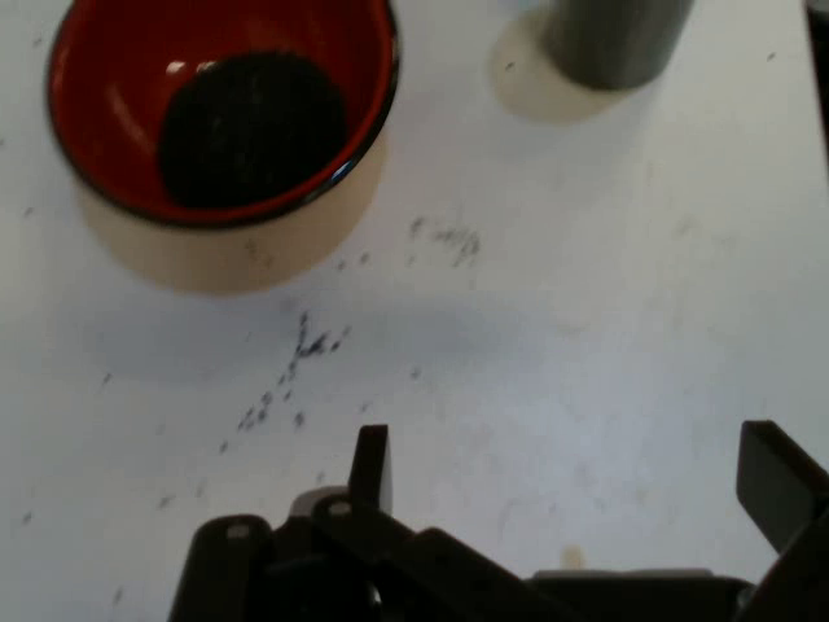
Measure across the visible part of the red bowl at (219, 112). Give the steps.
Actual size ~ 14.3 cm
Opposite edges: (51, 114), (387, 114)
Size in the image = 387 - 51 = 336 px
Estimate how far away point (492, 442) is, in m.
0.341
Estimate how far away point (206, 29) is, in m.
0.402
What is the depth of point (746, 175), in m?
0.374
